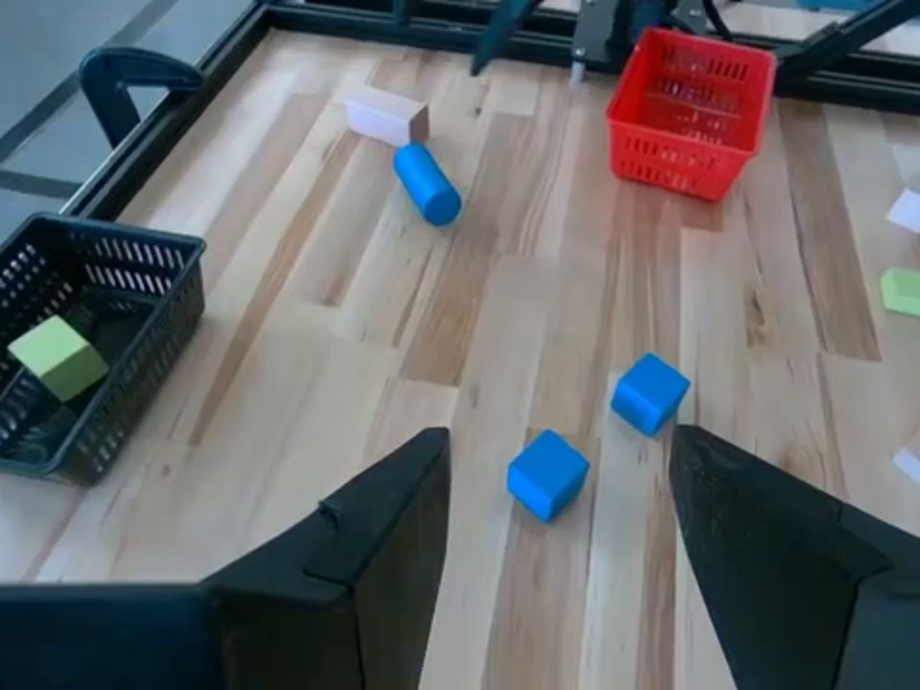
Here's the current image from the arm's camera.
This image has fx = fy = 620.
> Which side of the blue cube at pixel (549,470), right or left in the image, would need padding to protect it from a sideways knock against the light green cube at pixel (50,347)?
Left
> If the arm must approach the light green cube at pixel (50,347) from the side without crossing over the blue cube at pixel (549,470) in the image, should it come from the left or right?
Left
